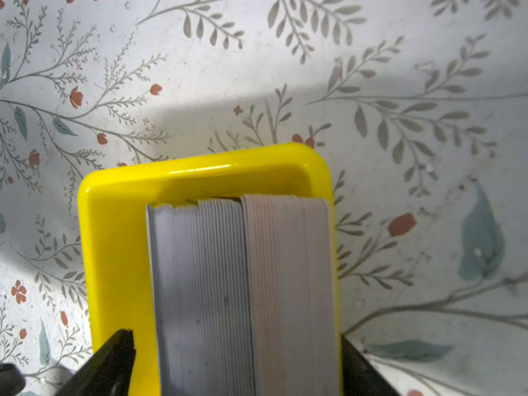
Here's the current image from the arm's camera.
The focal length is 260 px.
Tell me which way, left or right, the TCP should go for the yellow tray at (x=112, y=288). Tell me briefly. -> Left, no doubt.
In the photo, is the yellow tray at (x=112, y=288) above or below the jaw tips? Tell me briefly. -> In the photo, the yellow tray at (x=112, y=288) is above the jaw tips.
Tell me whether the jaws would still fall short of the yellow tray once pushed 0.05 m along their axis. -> nope
